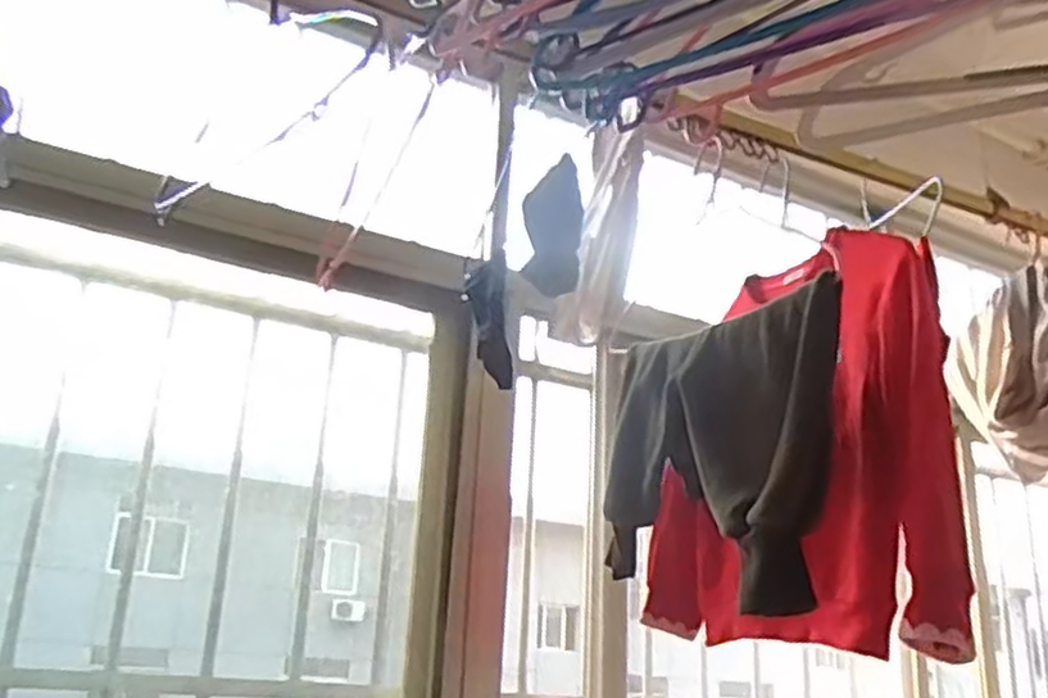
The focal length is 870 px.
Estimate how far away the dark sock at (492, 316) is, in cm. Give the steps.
Opposite edges: (488, 259), (500, 390)
Actual span ≈ 14.2 cm
Span in the image = √((500 − 488)² + (390 − 259)²) = 132 px
Distance from the camera = focal length × actual span ÷ span in the image = 870 × 14.2 ÷ 132 = 93.6 cm
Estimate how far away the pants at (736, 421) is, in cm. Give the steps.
Opposite edges: (823, 269), (788, 617)
Actual span ≈ 35.3 cm
Span in the image = √((823 − 788)² + (617 − 269)²) = 350 px
Distance from the camera = focal length × actual span ÷ span in the image = 870 × 35.3 ÷ 350 = 87.7 cm
